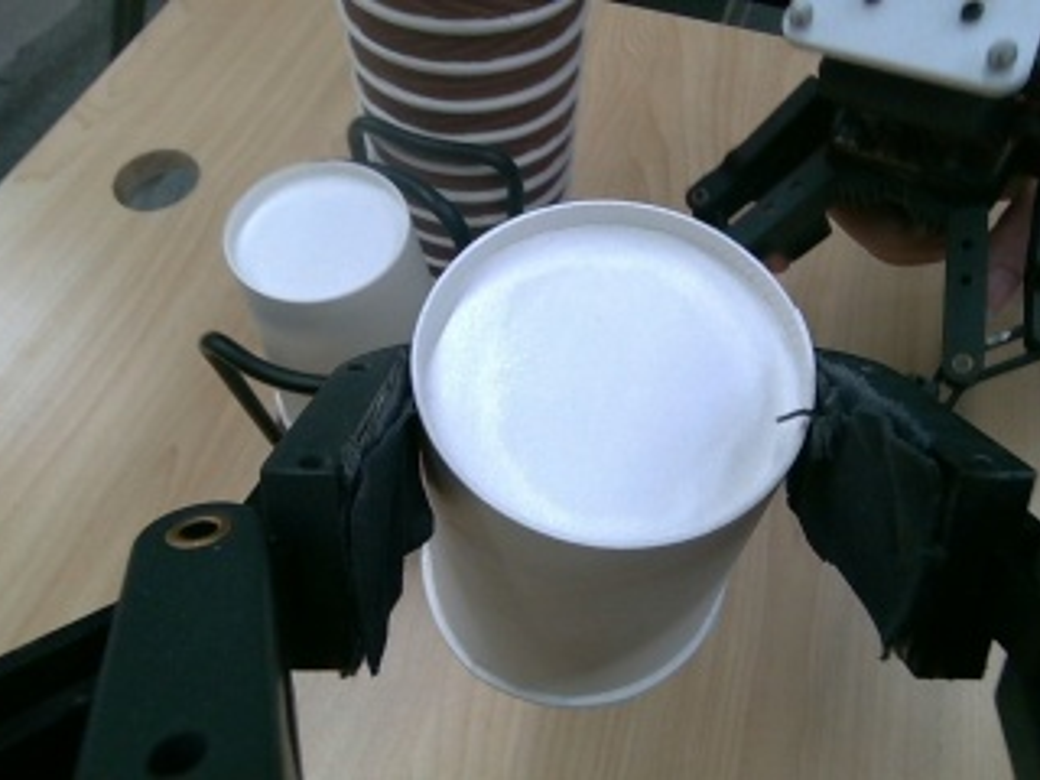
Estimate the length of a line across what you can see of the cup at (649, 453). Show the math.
Actual span ≈ 4.8 cm
Opposite edges: (424, 453), (794, 453)
Span in pixels = 794 − 424 = 370 px
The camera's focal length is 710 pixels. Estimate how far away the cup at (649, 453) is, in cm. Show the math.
Distance from the camera = focal length × actual span ÷ span in pixels = 710 × 4.8 ÷ 370 = 9.2 cm
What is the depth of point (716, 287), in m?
0.110
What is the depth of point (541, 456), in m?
0.093
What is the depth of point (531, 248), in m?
0.115
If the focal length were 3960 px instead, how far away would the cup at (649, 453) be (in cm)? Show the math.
Distance from the camera = focal length × actual span ÷ span in pixels = 3960 × 4.8 ÷ 370 = 51.4 cm
